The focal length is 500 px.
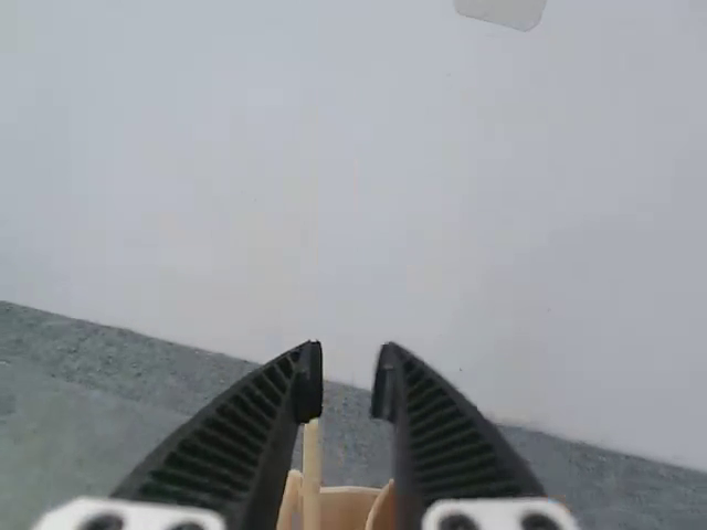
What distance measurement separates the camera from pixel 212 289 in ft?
1.592

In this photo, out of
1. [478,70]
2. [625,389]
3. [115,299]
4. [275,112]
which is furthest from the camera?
[115,299]

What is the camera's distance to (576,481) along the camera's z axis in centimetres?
42.2

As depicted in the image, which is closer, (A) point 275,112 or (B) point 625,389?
(A) point 275,112

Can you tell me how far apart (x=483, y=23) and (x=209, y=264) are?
31.0cm

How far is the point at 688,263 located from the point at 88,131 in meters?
0.502

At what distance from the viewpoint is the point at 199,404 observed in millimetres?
445

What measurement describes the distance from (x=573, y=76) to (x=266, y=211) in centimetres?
25.9

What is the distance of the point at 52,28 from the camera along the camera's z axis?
39.7 centimetres

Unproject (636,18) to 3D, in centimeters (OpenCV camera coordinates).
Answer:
(17.4, -15.8, 31.8)

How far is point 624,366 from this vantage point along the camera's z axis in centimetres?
43.7

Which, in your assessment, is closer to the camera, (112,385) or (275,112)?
(275,112)

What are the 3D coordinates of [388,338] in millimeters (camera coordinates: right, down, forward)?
(23, 69, 472)

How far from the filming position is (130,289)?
505 millimetres

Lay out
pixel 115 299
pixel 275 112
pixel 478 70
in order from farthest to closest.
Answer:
1. pixel 115 299
2. pixel 275 112
3. pixel 478 70

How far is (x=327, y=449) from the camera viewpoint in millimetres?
419

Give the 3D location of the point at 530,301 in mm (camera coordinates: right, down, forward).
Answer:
(142, 31, 425)

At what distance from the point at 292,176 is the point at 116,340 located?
260mm

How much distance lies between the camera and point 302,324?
484 mm

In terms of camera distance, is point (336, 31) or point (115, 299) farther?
point (115, 299)

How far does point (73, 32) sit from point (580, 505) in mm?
554

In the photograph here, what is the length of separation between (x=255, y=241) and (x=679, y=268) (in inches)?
13.75

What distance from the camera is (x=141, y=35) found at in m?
0.385
